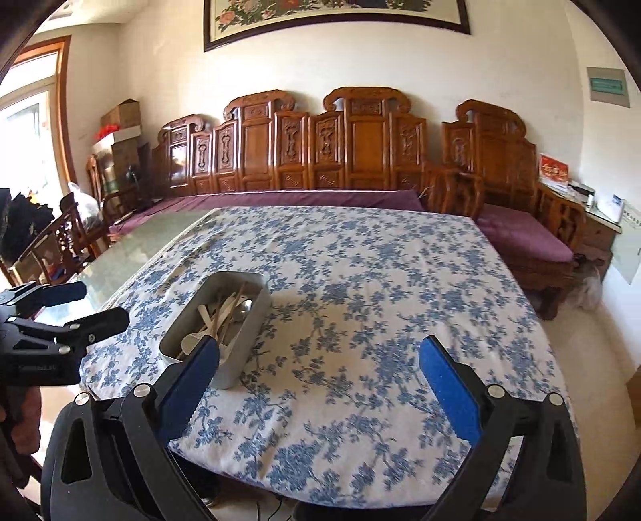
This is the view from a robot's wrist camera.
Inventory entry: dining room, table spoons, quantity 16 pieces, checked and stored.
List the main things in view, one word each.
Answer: Table, tablecloth, container, spoon, bench, armchair, cushions, boxes, picture
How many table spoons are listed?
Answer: 16 pieces
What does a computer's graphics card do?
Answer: It processes and produces the images shown on the screen.
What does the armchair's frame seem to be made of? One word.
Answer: Wood
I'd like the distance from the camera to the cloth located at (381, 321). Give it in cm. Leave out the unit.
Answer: 39.8
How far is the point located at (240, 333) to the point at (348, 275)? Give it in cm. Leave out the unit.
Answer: 26.2
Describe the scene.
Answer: A table with a blue and white floral cloth stands in a room, with a grey container of utensils on it. Behind it are a carved bench and a matching armchair with purple cushions, below a framed picture. Two black grippers with blue pads reach in from the bottom of the view.
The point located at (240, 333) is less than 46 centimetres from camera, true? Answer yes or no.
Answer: Yes.
